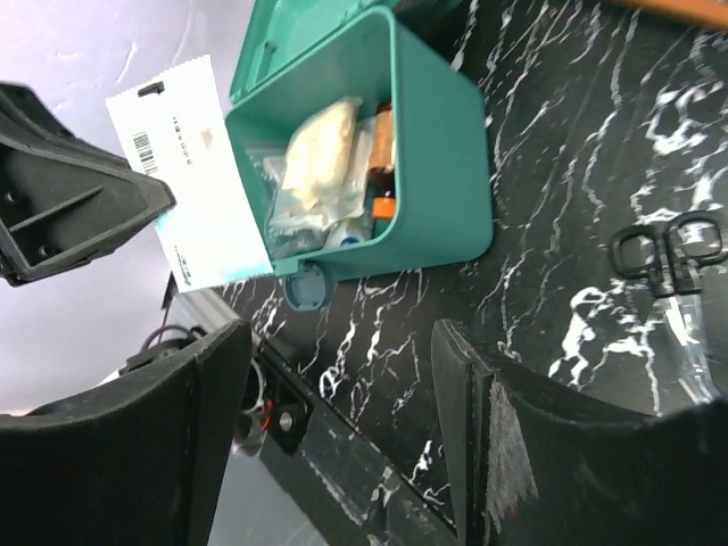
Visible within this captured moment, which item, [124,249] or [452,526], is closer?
[452,526]

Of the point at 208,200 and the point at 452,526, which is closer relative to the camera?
the point at 208,200

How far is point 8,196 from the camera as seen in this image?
213mm

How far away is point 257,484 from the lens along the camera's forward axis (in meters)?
0.543

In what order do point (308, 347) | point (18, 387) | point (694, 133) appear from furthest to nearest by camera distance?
point (18, 387) > point (308, 347) > point (694, 133)

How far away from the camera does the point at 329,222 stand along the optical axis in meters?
0.392

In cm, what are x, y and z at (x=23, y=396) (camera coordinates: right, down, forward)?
(-52.2, 18.2, 67.7)

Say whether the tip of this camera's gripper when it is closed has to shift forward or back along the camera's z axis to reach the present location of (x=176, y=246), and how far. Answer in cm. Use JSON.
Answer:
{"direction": "forward", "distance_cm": 7.1}

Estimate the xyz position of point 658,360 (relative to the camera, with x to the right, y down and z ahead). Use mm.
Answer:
(176, 50, 266)

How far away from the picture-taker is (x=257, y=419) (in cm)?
54.2

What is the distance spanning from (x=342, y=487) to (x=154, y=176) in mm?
352

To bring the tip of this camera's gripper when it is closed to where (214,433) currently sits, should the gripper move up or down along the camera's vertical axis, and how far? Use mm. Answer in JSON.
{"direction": "down", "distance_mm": 21}

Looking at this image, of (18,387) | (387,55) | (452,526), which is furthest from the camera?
(18,387)

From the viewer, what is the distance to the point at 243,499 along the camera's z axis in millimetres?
562

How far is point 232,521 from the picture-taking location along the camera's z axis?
1.893 ft

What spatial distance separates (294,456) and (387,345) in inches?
7.42

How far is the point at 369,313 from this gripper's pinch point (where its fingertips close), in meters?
0.287

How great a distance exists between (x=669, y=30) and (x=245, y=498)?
2.036 ft

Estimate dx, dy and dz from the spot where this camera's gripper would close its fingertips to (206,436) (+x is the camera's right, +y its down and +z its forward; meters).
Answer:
(-0.028, 0.020, -0.047)

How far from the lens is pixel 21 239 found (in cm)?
21.4

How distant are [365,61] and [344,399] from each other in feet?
1.011

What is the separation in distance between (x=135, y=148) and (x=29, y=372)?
25.19 inches

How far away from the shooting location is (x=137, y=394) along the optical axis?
80 mm

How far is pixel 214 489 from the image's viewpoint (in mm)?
108

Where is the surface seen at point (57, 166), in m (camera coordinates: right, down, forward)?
(-0.148, -0.053, 0.214)

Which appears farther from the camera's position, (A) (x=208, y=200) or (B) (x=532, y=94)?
(B) (x=532, y=94)

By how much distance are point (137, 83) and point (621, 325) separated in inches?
25.21
